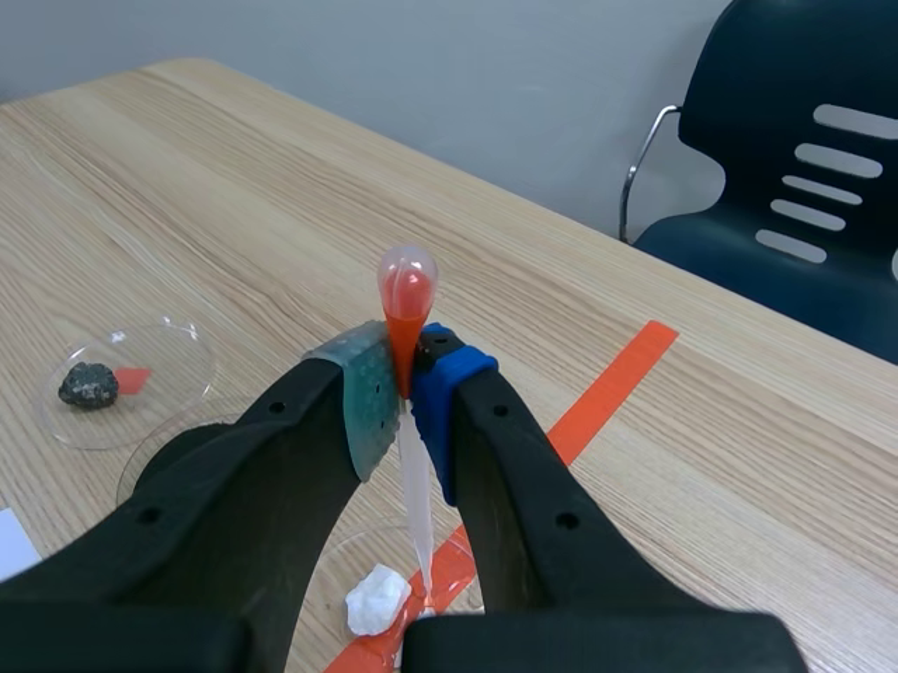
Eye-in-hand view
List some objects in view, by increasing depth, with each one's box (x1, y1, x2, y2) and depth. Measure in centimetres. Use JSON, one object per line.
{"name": "white lump", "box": [345, 564, 411, 635], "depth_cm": 21.7}
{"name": "clear petri dish", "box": [293, 517, 483, 673], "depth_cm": 22.1}
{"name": "orange tape strip", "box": [326, 321, 678, 673], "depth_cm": 24.1}
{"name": "black rock", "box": [58, 363, 119, 409], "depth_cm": 28.6}
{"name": "clear petri dish", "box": [116, 397, 254, 506], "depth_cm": 29.7}
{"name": "orange tape strip", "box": [114, 367, 152, 395], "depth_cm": 31.0}
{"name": "clear petri dish", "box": [38, 324, 215, 450], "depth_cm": 31.8}
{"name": "dark blue chair", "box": [619, 0, 898, 363], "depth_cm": 73.8}

